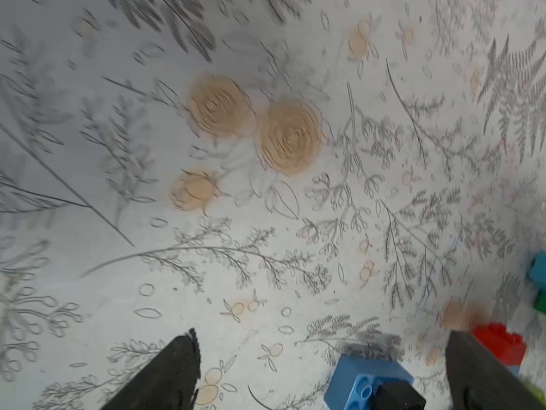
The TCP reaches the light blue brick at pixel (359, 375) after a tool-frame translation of 0.028 metres right, 0.115 metres down and 0.063 metres forward.
